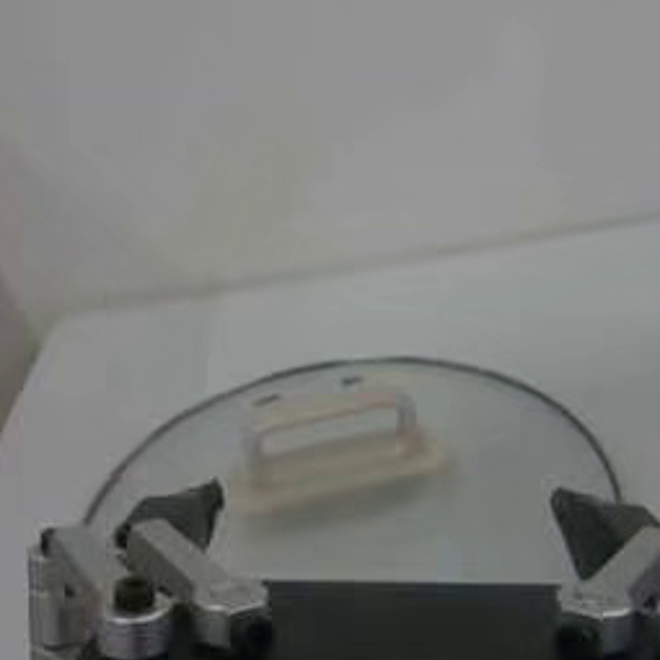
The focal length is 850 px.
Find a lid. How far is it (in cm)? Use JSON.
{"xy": [386, 464], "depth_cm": 41.8}
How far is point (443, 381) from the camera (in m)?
0.534
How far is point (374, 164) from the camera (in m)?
0.675
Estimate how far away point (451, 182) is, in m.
0.689
